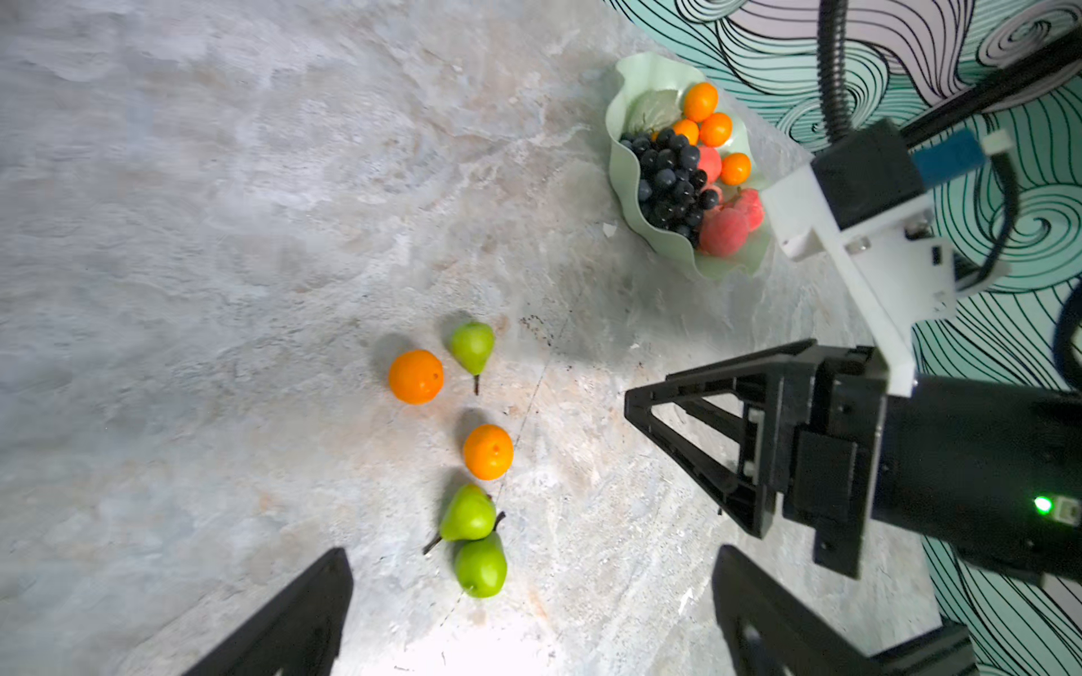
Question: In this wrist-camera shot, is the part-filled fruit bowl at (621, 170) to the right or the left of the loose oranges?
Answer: right

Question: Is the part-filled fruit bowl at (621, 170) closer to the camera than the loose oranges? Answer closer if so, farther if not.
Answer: farther

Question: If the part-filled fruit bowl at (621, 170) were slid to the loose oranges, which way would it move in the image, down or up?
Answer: down

